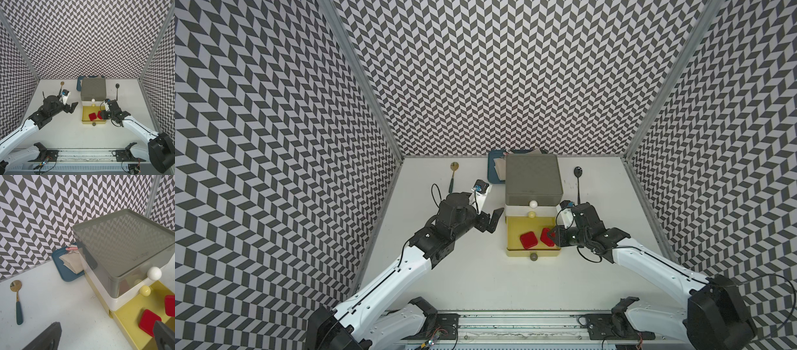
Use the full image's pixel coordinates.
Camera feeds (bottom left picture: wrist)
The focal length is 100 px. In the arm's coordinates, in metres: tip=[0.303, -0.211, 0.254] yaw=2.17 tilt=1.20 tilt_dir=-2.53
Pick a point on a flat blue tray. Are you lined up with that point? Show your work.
Flat blue tray: pixel (58, 265)
Where the gripper would land if it went straight down: (103, 348)
Gap right in the image ≈ -0.212 m
Gap up in the image ≈ 0.295 m
Image right, in the arm's axes = (cos(yaw), sin(yaw)) = (cos(2.17), sin(2.17)) = (-0.564, 0.826)
Image up, in the arm's axes = (-sin(yaw), cos(yaw)) = (-0.826, -0.564)
Move = gap right · image right + gap up · image up = -0.212 · (-0.564, 0.826) + 0.295 · (-0.826, -0.564) = (-0.124, -0.341) m
Goal = tip + move = (0.303, -0.211) + (-0.124, -0.341) = (0.179, -0.552) m
Length of the move = √((-0.124)² + (-0.341)²) = 0.363 m
Lined up (within 0.02 m)? 0.363 ≥ 0.02, so no
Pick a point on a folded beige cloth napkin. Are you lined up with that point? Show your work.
Folded beige cloth napkin: pixel (71, 262)
Where the gripper would land if it went straight down: (103, 348)
Gap right in the image ≈ -0.140 m
Gap up in the image ≈ 0.287 m
Image right, in the arm's axes = (cos(yaw), sin(yaw)) = (cos(2.17), sin(2.17)) = (-0.564, 0.826)
Image up, in the arm's axes = (-sin(yaw), cos(yaw)) = (-0.826, -0.564)
Move = gap right · image right + gap up · image up = -0.140 · (-0.564, 0.826) + 0.287 · (-0.826, -0.564) = (-0.158, -0.278) m
Goal = tip + move = (0.303, -0.211) + (-0.158, -0.278) = (0.145, -0.489) m
Length of the move = √((-0.158)² + (-0.278)²) = 0.320 m
Lined up (within 0.02 m)? 0.320 ≥ 0.02, so no
